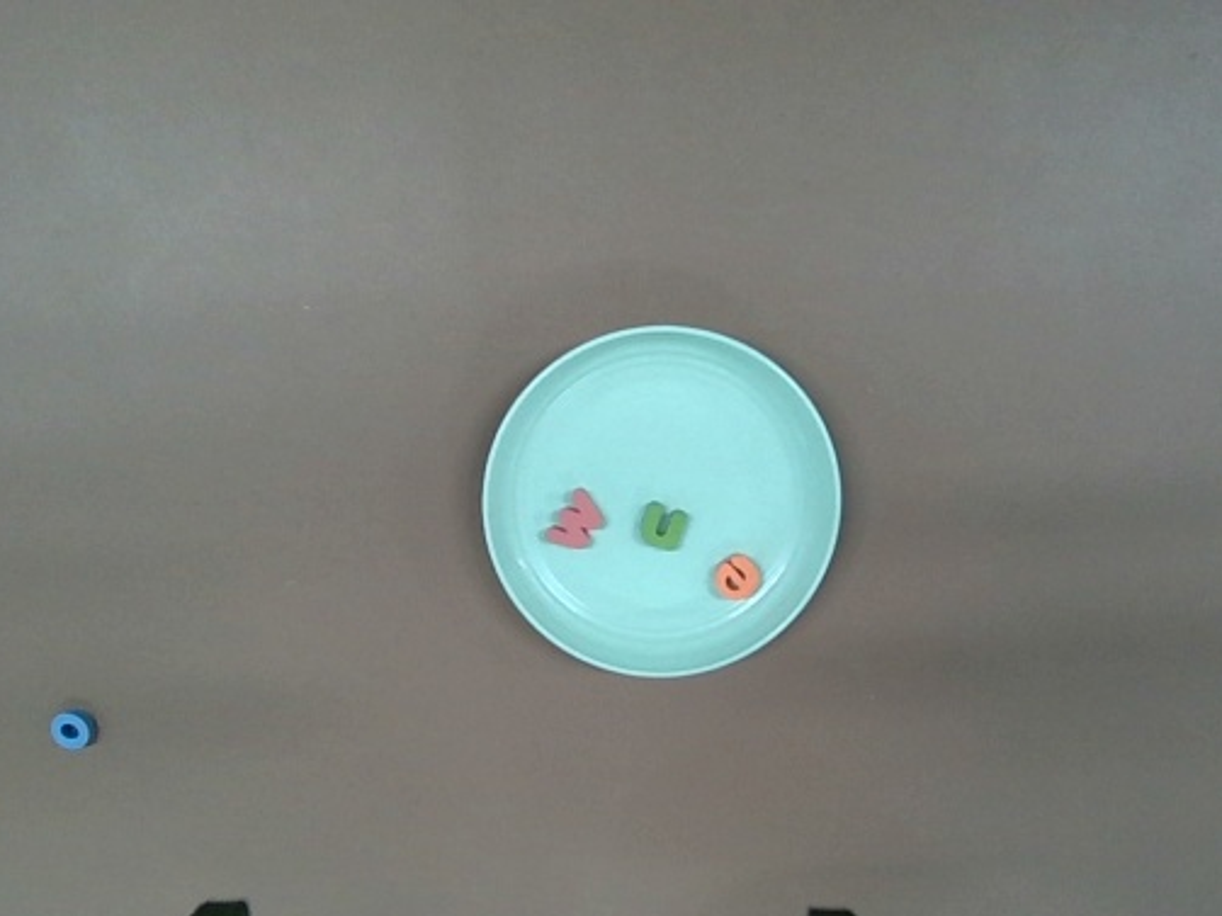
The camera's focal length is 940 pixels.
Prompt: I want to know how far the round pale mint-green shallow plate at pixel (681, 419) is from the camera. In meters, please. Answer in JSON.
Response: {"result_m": 0.528}

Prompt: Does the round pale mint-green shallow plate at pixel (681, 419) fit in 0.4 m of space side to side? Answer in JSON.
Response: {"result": true}

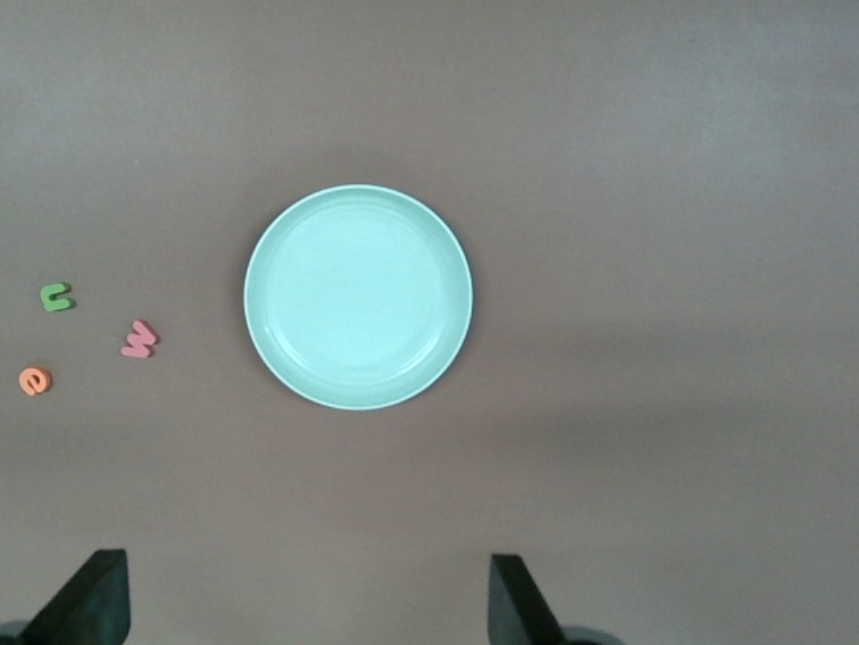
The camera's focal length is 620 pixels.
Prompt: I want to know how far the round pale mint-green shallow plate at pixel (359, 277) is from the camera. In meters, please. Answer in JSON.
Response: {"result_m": 0.552}

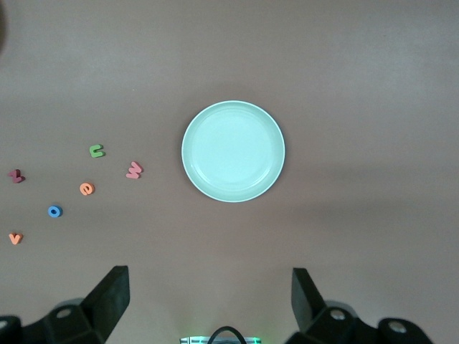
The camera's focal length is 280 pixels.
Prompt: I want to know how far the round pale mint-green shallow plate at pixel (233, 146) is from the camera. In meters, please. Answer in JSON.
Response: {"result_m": 0.553}

